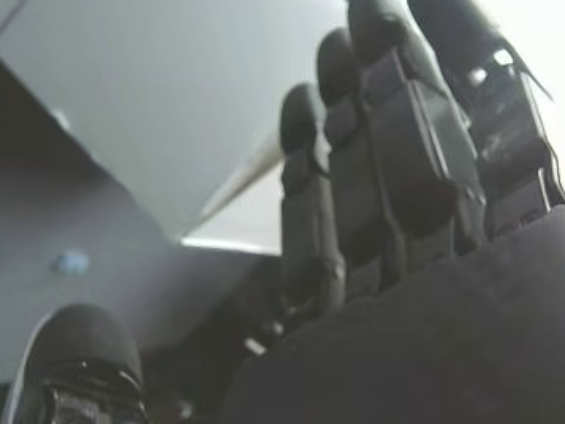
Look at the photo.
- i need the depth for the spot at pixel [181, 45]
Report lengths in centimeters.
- 26.4 centimeters
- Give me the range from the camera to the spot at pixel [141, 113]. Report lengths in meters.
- 0.268 meters
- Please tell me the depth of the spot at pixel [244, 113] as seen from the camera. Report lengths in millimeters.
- 247 millimeters
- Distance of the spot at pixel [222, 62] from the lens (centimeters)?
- 25.5 centimeters
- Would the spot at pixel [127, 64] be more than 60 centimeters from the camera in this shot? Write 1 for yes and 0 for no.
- 0
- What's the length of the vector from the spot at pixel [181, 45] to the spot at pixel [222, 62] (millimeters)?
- 25 millimeters
